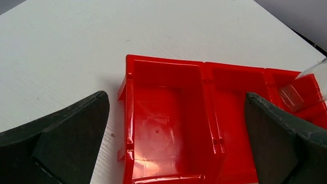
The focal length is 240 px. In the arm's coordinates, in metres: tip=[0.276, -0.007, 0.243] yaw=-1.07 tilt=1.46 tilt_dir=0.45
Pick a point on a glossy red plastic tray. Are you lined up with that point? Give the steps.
Glossy red plastic tray: pixel (164, 123)
Where the gripper would land, going straight down: (110, 164)
Error right in the image ~ 0.072 m
Error up in the image ~ 0.068 m
Image right, in the arm's axes = (cos(yaw), sin(yaw)) = (cos(-1.07), sin(-1.07)) = (0.480, -0.877)
Image up, in the arm's axes = (-sin(yaw), cos(yaw)) = (0.877, 0.480)
Move = error right * image right + error up * image up = 0.072 * (0.480, -0.877) + 0.068 * (0.877, 0.480) = (0.094, -0.031) m
Goal = tip + move = (0.276, -0.007) + (0.094, -0.031) = (0.370, -0.038) m
Distance to move = sqrt(0.094**2 + (-0.031)**2) = 0.099 m
Lined up (within 0.02 m)? 0.099 >= 0.02, so no
